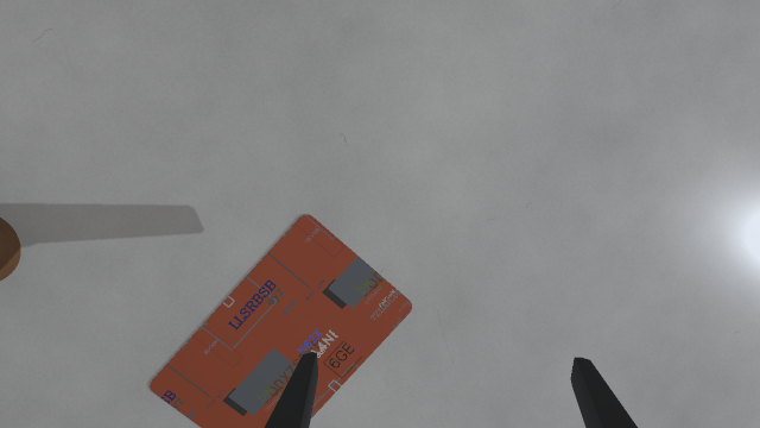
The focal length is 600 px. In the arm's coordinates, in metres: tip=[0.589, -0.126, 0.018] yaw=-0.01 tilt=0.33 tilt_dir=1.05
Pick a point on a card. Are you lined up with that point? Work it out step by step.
Card: at (279, 327)
Going straight down, the gripper lands at: (397, 276)
Offset right in the image ≈ -0.043 m
Offset up in the image ≈ -0.017 m
Image right, in the arm's axes = (cos(yaw), sin(yaw)) = (cos(-0.01), sin(-0.01)) = (1.000, -0.010)
Image up, in the arm's axes = (-sin(yaw), cos(yaw)) = (0.010, 1.000)
Move = offset right * image right + offset up * image up = -0.043 * (1.000, -0.010) + (-0.017) * (0.010, 1.000) = (-0.043, -0.017) m
Goal = tip + move = (0.589, -0.126) + (-0.043, -0.017) = (0.546, -0.143) m
Distance to move = sqrt((-0.043)^2 + (-0.017)^2) = 0.046 m
Lined up (within 0.02 m)? 0.046 >= 0.02, so no
